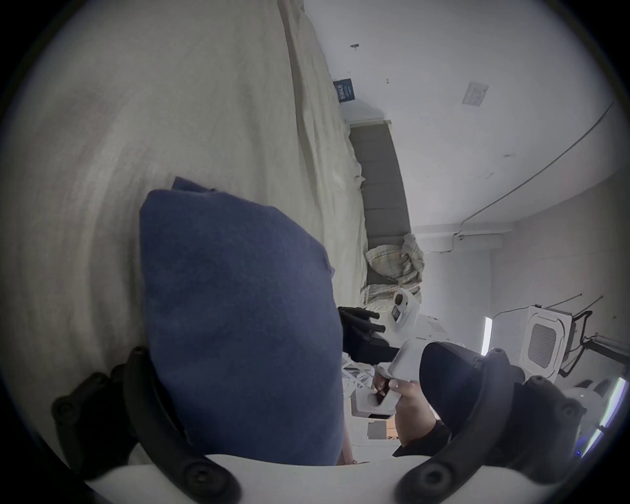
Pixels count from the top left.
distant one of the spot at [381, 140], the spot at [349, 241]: the spot at [381, 140]
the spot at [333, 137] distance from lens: 451 millimetres
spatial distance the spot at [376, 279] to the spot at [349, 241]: 378 millimetres
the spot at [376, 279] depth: 915 millimetres
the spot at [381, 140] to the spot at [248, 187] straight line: 1208 millimetres
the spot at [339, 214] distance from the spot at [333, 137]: 220 millimetres
